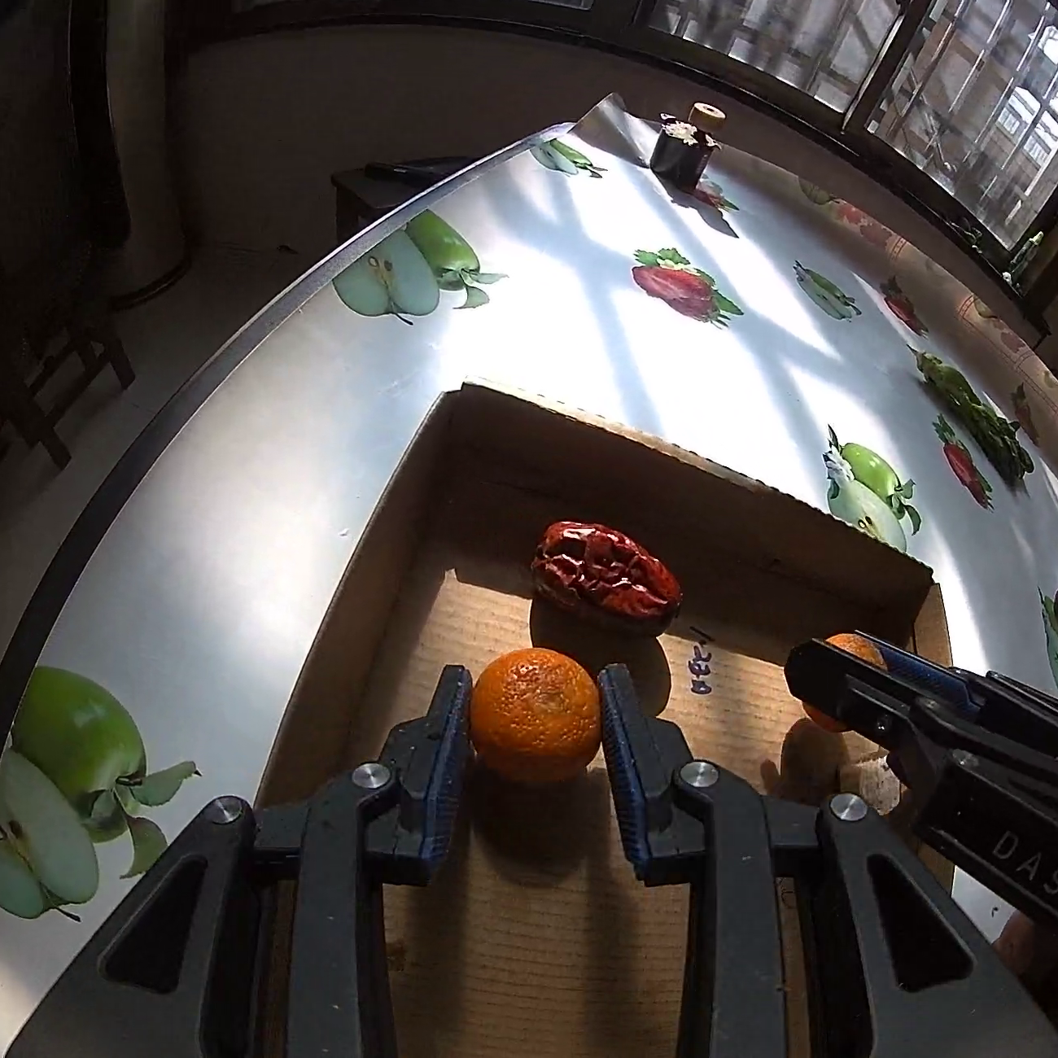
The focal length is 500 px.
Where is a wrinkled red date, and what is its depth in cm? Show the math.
Position in the image: (586, 567)
Endpoints: (536, 551), (680, 600)
Size in pixels = sqrt((680 - 536)^2 + (600 - 551)^2) = 152 px
True size: about 4.3 cm
Distance = focal length * true size / size in pixels = 500 * 4.3 / 152 = 14.1 cm
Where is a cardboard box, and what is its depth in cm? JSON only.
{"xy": [536, 942], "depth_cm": 10.6}
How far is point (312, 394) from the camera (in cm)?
15.9
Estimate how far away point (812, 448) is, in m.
0.23
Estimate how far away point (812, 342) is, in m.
0.29
